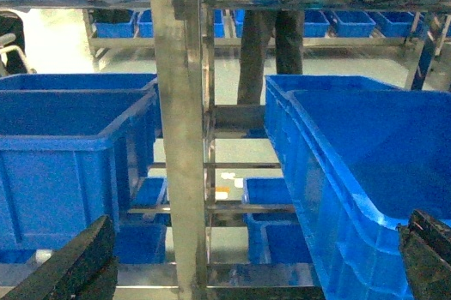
Query: For this image, determine the depth of the blue tray @ (42, 163). Answer in m.
Result: 0.445 m from the camera.
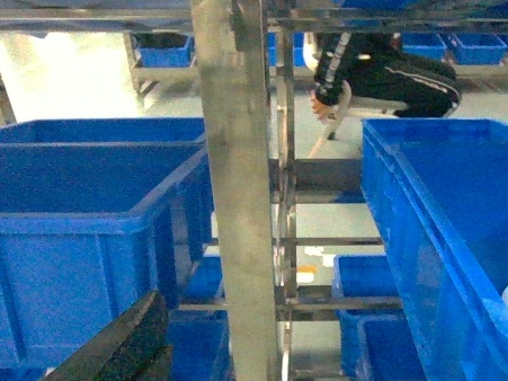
Query: For this image, determine the depth of the blue tray @ (64, 232). Answer in m.
Result: 0.410 m from the camera.
